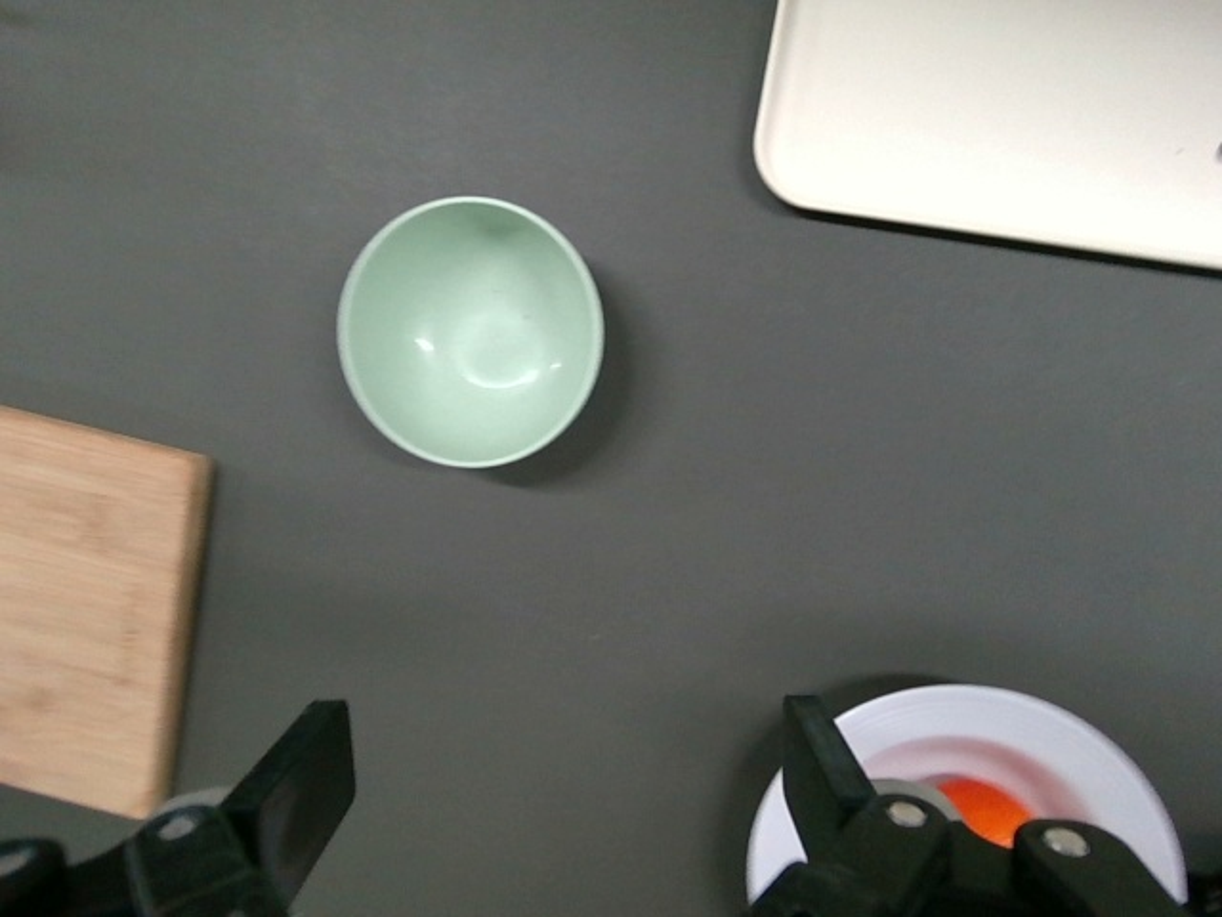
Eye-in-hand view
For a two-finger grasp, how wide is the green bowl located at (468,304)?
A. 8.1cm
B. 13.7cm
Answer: B
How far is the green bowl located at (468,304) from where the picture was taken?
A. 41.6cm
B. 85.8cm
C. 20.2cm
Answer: A
